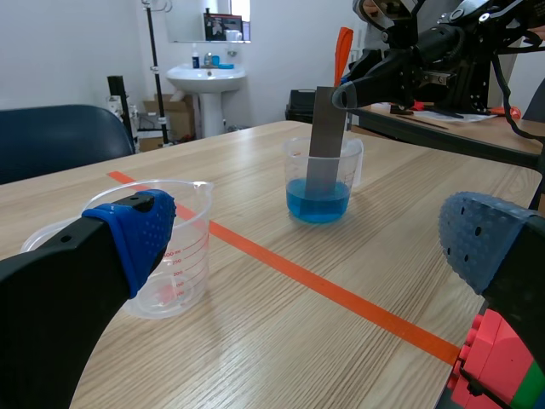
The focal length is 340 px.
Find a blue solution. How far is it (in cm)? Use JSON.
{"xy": [315, 208], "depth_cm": 39.0}
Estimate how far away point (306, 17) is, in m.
2.362
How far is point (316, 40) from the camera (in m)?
2.416
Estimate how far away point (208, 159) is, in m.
0.619
